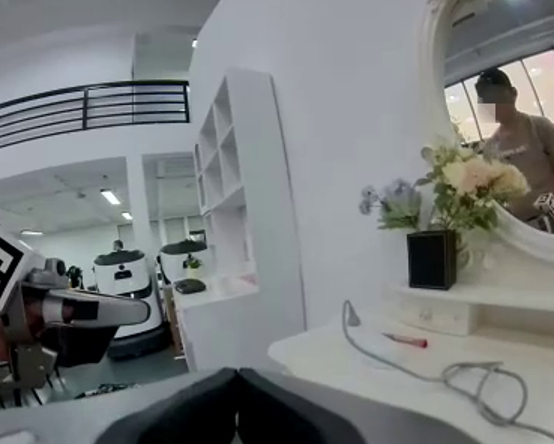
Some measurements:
[request] Checking: how far is pixel (359, 164) from my camera right now?
[reply] approximately 81.2 centimeters
[request] Please determine whether the black vase at (434, 255) is closer to the camera than pixel (72, 389).
[reply] yes
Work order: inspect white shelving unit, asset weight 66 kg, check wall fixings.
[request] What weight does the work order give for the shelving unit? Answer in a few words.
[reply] 66 kg
[request] i need the depth for the red pen at (407, 341)
[reply] approximately 41.2 centimeters
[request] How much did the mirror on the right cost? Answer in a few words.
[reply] Can't tell from a photo.
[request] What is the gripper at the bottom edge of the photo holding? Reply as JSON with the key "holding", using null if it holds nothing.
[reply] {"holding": null}
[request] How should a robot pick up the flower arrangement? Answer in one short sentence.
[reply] Grip it by its container rather than the flowers, and keep it upright.
